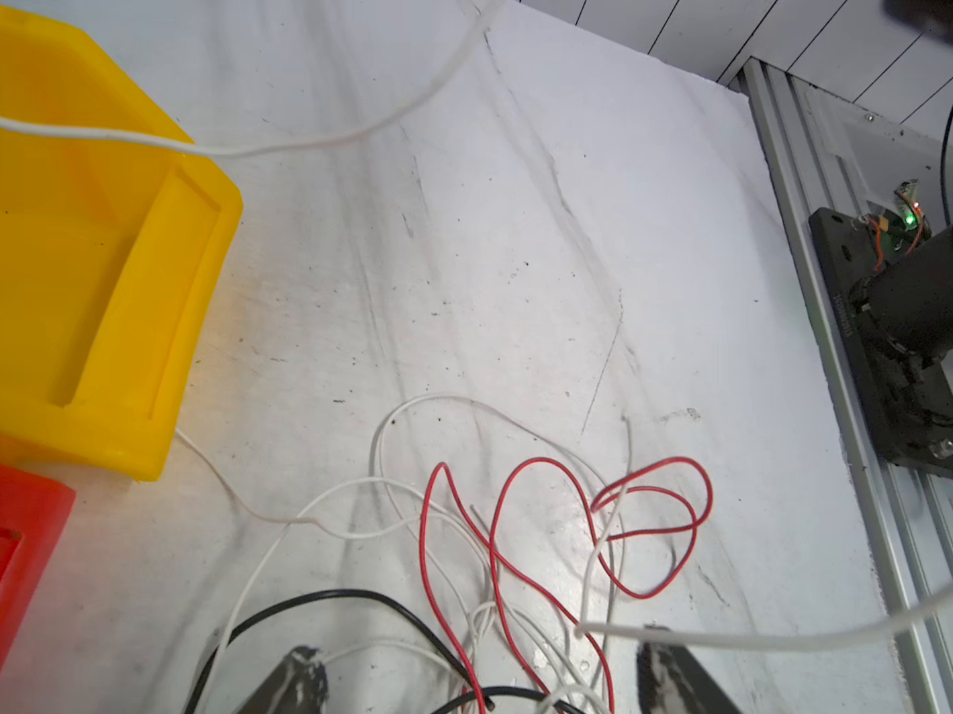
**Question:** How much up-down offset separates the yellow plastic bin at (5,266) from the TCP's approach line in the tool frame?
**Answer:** 5.4 cm up

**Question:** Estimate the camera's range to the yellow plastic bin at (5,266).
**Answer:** 17.3 cm

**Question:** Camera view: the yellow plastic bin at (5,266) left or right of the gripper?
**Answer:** left

